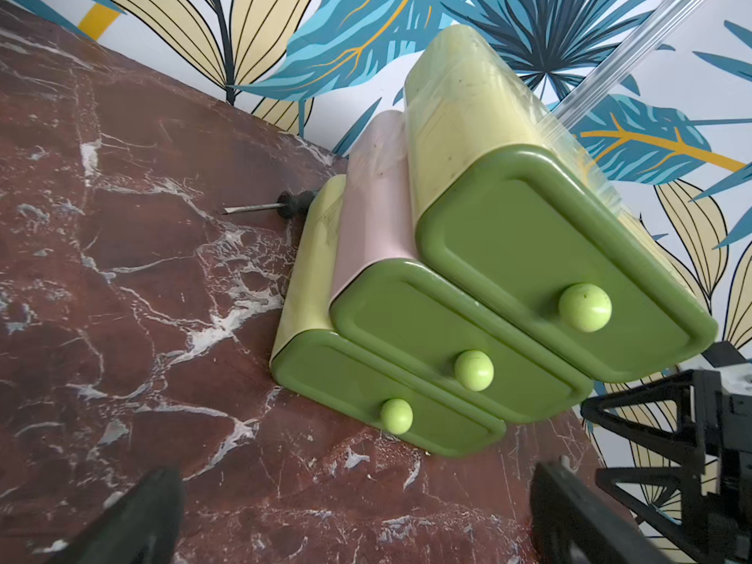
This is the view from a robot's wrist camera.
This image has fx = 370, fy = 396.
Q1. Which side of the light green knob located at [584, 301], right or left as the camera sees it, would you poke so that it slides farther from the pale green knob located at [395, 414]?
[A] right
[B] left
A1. [B]

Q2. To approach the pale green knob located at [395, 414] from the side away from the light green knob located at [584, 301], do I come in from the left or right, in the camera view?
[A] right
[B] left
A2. [B]

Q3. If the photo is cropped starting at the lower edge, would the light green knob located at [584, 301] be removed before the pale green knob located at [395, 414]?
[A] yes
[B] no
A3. [B]

